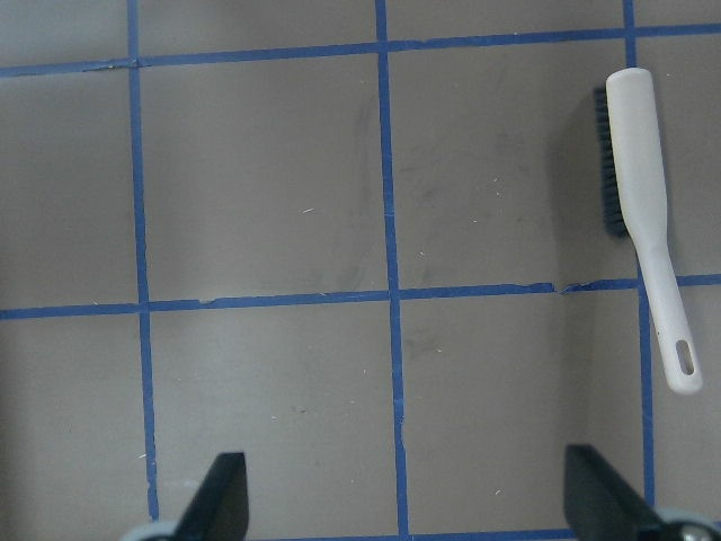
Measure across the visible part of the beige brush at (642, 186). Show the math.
Actual size ≈ 27.2 cm
Edge pixels: (623, 70), (678, 393)
Apparent size = √((678 − 623)² + (393 − 70)²) = 328 px
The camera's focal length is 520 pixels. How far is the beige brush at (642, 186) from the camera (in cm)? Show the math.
Distance = focal length × actual size ÷ apparent size = 520 × 27.2 ÷ 328 = 43.1 cm
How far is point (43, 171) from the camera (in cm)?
50.7
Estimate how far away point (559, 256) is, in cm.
49.6
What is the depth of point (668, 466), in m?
0.498
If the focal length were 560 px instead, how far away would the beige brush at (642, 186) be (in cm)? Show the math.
Distance = focal length × actual size ÷ apparent size = 560 × 27.2 ÷ 328 = 46.4 cm
